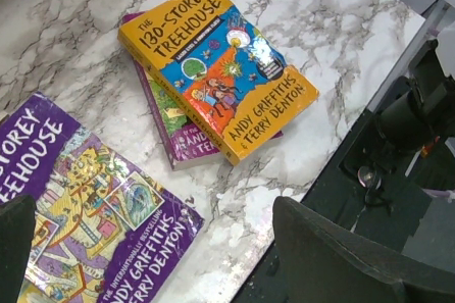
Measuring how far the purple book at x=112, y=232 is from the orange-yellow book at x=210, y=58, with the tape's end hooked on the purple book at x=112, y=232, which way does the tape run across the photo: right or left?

right

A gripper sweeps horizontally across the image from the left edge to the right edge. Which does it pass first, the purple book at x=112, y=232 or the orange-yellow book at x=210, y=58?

the purple book

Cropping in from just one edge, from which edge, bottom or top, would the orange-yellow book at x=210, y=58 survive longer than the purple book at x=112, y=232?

bottom

